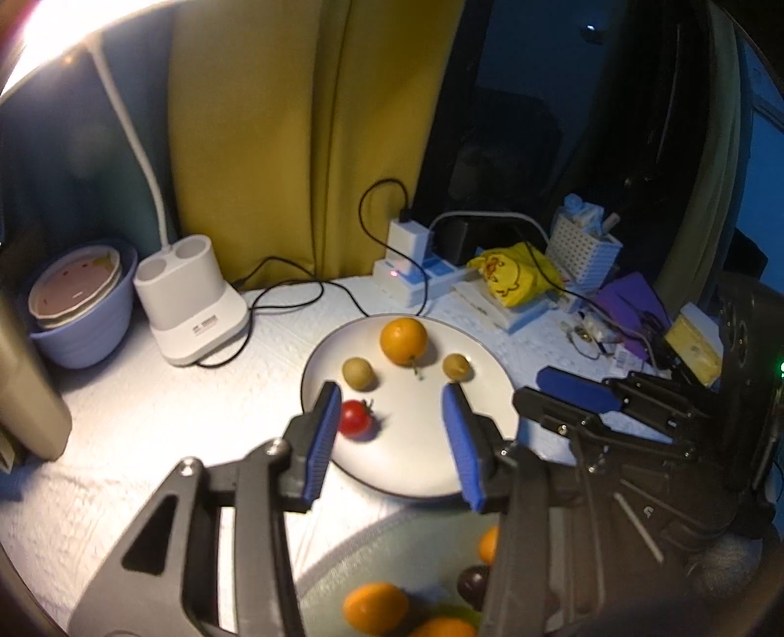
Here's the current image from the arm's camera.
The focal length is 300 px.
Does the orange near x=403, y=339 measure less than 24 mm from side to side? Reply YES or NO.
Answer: NO
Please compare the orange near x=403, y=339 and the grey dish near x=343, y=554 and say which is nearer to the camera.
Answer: The grey dish
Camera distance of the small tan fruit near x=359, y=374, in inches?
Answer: About 9.4 in
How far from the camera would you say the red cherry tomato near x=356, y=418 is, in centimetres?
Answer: About 20.3 cm
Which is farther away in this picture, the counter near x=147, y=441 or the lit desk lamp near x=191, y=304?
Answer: The lit desk lamp
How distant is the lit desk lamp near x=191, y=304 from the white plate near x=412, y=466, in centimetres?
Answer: About 25.1 cm
